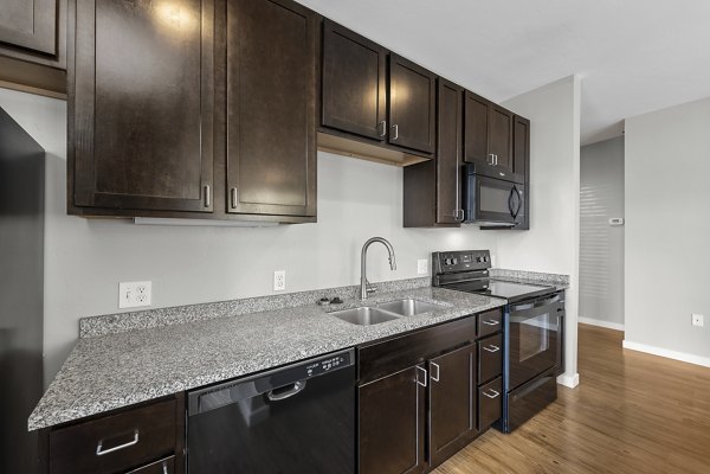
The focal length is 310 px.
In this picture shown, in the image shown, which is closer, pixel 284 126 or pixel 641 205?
pixel 284 126

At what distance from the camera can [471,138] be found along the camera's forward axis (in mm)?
2383

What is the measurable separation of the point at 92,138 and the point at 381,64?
148 centimetres

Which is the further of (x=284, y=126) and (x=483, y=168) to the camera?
(x=483, y=168)

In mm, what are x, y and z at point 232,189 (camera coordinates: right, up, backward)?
(-516, 202, -1318)

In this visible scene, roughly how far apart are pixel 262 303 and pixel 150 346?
1.96 feet

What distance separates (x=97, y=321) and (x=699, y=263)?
493cm

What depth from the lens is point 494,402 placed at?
2.04 m

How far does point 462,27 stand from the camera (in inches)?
80.9

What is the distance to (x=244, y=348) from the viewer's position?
1170 millimetres

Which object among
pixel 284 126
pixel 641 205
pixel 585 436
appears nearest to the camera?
pixel 284 126

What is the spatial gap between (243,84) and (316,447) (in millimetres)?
1526

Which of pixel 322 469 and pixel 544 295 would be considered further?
pixel 544 295

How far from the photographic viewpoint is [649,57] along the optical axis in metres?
2.42

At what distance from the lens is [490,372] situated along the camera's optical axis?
201 centimetres

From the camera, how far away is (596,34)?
2145mm

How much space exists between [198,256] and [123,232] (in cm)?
32

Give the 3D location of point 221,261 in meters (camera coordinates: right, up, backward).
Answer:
(-0.69, -0.13, -1.62)

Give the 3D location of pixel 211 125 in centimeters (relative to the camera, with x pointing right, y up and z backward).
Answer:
(-58, 45, -127)

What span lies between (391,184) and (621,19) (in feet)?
5.80

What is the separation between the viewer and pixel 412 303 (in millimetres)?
2121

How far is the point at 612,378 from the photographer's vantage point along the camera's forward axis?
292cm

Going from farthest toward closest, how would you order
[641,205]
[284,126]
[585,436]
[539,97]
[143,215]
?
[641,205] → [539,97] → [585,436] → [284,126] → [143,215]
